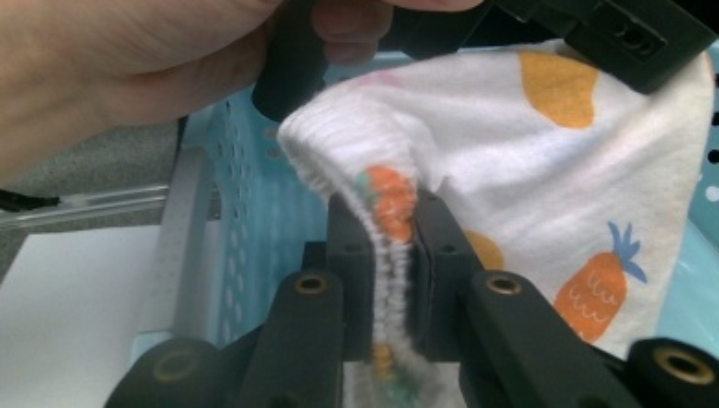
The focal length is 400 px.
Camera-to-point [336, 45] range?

13.5 centimetres.

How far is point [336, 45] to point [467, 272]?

9.4 centimetres.

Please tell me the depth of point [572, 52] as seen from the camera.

11.6 centimetres.

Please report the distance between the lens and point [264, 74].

15.1 centimetres.

